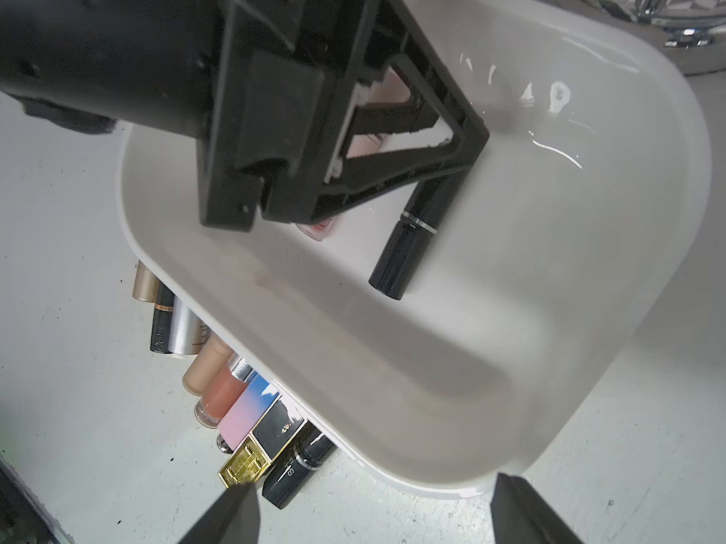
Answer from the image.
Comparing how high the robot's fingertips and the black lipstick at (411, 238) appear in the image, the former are lower.
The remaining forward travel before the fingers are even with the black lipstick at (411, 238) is 0.12 meters.
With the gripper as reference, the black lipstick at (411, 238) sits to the right.
